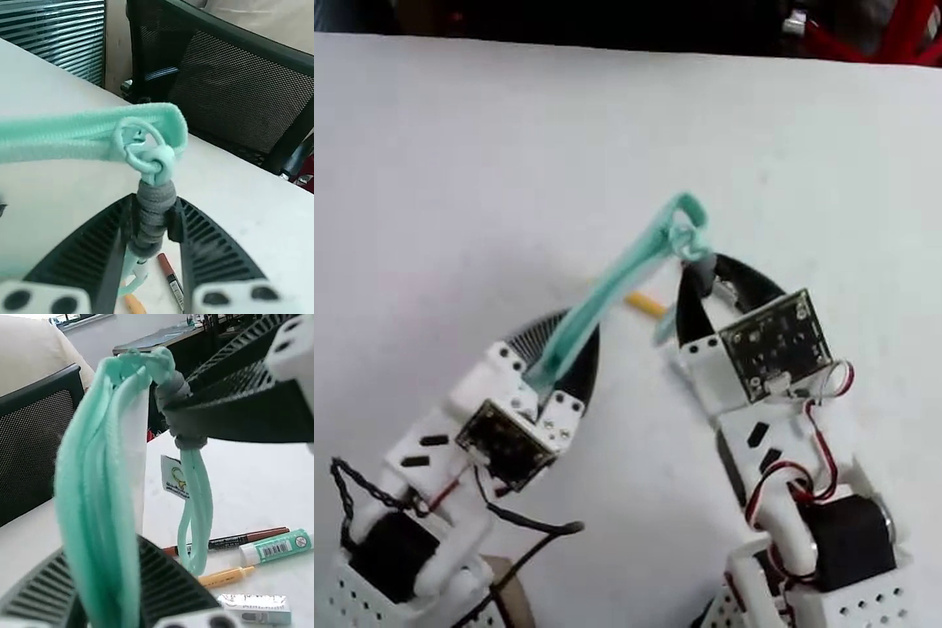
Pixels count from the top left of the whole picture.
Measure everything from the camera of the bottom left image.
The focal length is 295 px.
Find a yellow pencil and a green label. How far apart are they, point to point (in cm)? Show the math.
Yellow pencil: pixel (227, 578), depth ≈ 26.8 cm
Green label: pixel (283, 545), depth ≈ 26.9 cm
Offset in the image plane ≈ 5.8 cm
Depth offset = 26.9 - 26.8 = 0.1 cm
Distance = √(offset in the image plane² + depth offset²) = √(5.8² + 0.1²) = 5.8 cm
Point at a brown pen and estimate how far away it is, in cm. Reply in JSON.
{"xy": [230, 541], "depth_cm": 30.2}
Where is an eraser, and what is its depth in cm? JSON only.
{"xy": [256, 606], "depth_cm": 23.3}
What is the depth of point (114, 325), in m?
2.333
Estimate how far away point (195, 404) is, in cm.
12.5
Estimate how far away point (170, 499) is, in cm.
40.6
